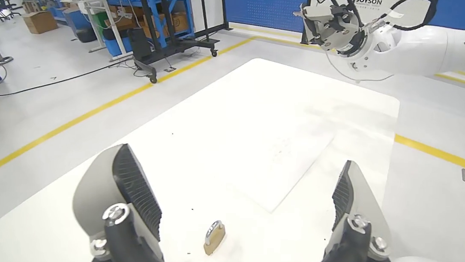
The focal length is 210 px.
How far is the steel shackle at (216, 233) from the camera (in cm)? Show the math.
Real span ≈ 5.0 cm
Edges: (205, 252), (222, 223)
Span in pixels = √((222 − 205)² + (252 − 223)²) = 34 px
Distance = focal length × real span / span in pixels = 210 × 5.0 / 34 = 30.9 cm
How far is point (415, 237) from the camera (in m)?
1.00
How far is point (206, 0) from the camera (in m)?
2.95
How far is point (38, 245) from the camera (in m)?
0.32
